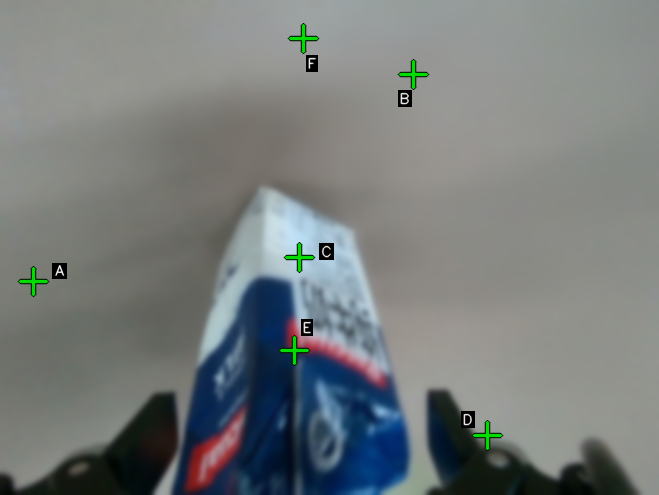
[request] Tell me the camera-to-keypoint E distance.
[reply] 141mm
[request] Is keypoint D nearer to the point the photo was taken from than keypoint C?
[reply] No
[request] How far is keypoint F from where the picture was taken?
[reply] 253mm
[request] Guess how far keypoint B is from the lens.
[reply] 266mm
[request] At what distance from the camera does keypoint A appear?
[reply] 315mm
